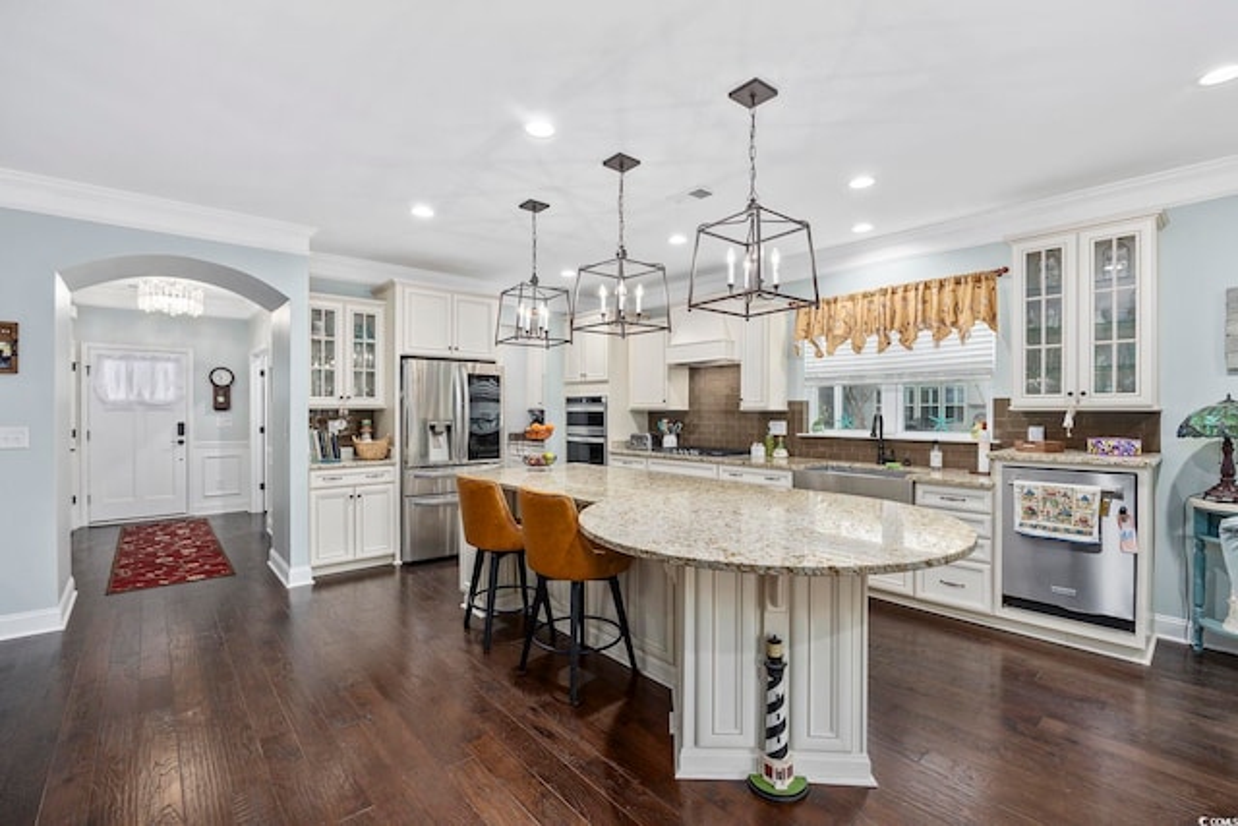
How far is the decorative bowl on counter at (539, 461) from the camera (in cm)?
412.5
